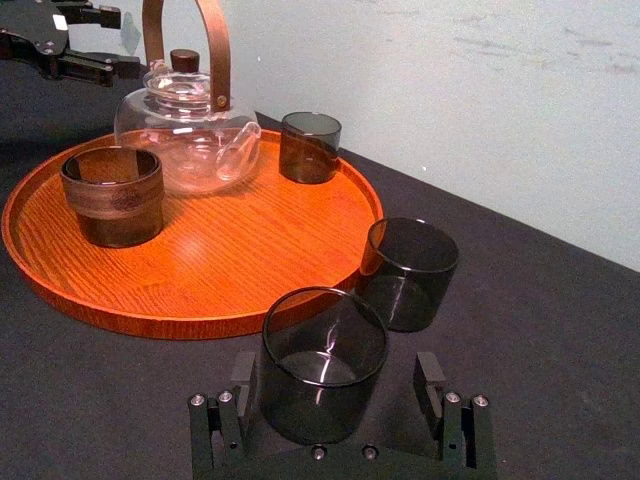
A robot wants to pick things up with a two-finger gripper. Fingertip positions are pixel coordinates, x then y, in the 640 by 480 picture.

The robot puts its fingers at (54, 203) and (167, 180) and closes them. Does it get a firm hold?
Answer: Yes

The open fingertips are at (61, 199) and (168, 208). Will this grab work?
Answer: Yes

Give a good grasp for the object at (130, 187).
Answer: [[54, 206], [176, 190]]

